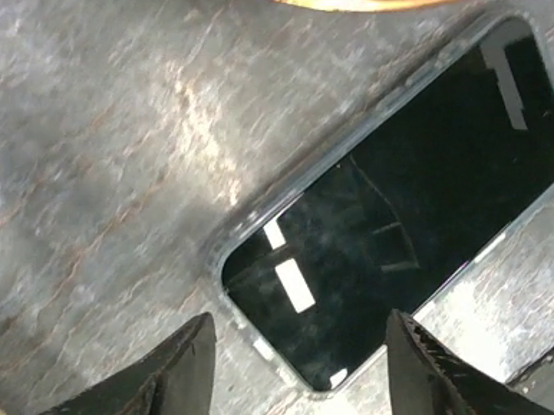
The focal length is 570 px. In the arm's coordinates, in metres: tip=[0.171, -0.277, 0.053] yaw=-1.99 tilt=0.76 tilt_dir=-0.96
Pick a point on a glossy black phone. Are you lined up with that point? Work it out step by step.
Glossy black phone: at (399, 213)
Going straight down, the gripper lands at: (250, 289)
Gap right in the image ≈ 0.056 m
Gap up in the image ≈ 0.021 m
Image right, in the arm's axes = (cos(yaw), sin(yaw)) = (cos(-1.99), sin(-1.99)) = (-0.407, -0.913)
Image up, in the arm's axes = (-sin(yaw), cos(yaw)) = (0.913, -0.407)
Move = gap right × image right + gap up × image up = 0.056 × (-0.407, -0.913) + 0.021 × (0.913, -0.407) = (-0.004, -0.060) m
Target = tip + move = (0.171, -0.277) + (-0.004, -0.060) = (0.167, -0.337) m
Length of the move = √((-0.004)² + (-0.060)²) = 0.060 m
Lined up (within 0.02 m)? 0.060 ≥ 0.02, so no
